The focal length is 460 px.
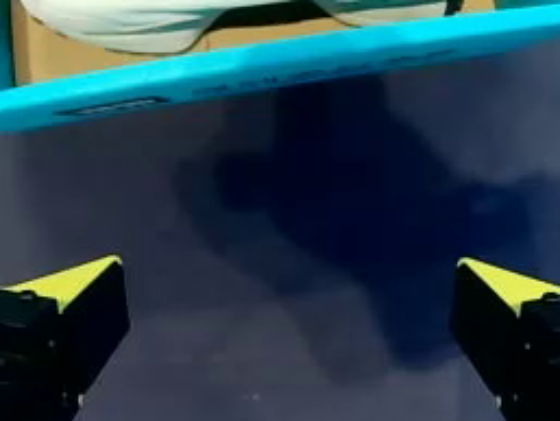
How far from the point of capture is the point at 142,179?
0.985ft

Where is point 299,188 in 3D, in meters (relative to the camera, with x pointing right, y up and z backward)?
(0.013, 0.014, -0.306)

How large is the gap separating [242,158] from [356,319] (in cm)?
14.2

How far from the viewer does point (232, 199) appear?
0.306 meters

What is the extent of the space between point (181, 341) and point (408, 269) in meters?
0.171

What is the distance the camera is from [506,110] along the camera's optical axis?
0.301 metres

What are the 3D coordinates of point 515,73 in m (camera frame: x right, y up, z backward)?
(0.174, 0.094, -0.295)

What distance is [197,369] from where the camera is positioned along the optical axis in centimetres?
33.1

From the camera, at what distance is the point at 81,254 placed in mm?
310

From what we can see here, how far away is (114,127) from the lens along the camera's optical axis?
0.293m

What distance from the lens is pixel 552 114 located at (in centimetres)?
30.3

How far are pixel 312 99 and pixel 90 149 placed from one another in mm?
156

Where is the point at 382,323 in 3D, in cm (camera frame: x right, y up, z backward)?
(7.4, -8.6, -32.9)

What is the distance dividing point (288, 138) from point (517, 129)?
0.558 feet

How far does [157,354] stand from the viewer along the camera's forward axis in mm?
327

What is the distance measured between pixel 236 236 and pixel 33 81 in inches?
7.11

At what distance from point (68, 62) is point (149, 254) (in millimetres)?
144

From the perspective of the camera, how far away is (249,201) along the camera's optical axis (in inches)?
12.06

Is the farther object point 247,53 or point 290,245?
point 290,245

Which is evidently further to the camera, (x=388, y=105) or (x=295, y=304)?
(x=295, y=304)
